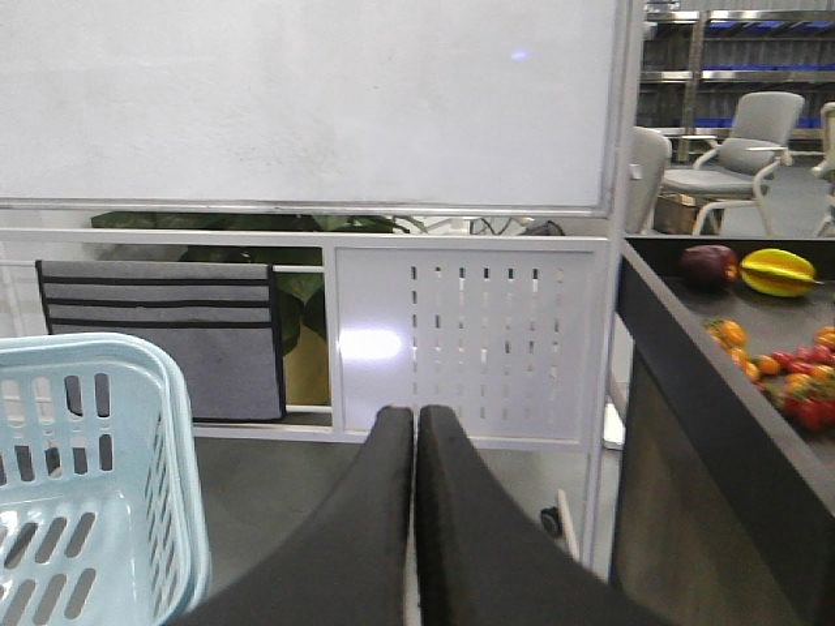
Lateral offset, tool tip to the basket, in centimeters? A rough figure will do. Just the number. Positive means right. -19
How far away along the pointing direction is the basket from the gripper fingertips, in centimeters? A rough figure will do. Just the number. 23
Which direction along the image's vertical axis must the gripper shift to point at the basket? down
